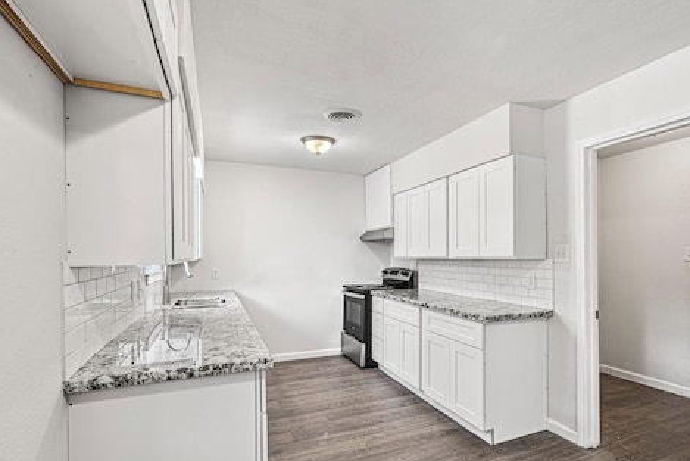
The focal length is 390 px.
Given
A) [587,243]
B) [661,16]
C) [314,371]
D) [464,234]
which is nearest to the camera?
[661,16]

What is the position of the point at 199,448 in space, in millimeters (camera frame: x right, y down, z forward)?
(-535, 815, 1442)

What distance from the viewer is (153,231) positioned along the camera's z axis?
4.86 feet

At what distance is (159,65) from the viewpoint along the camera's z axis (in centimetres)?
131

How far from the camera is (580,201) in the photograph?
97.0 inches

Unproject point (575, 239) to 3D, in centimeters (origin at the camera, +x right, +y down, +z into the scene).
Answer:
(156, 6, 247)

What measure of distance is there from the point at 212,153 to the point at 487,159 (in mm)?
2901

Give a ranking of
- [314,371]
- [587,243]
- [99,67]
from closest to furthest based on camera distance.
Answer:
1. [99,67]
2. [587,243]
3. [314,371]

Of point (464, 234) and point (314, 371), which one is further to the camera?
point (314, 371)

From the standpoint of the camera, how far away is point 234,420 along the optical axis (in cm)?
148

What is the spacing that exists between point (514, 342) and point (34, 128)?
8.84ft

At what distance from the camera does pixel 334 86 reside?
255cm

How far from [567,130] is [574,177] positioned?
35 cm

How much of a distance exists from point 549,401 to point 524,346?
18.5 inches

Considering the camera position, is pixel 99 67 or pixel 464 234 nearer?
pixel 99 67

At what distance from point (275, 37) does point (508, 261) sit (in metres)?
2.33

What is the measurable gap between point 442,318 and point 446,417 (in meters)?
0.78

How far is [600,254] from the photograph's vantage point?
4046mm

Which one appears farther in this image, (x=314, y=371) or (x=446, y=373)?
(x=314, y=371)

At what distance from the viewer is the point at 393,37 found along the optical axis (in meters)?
1.98

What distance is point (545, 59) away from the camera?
2111 mm

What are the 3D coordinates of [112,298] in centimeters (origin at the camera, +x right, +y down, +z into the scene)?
(-111, 33, 194)

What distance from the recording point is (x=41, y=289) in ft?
3.88
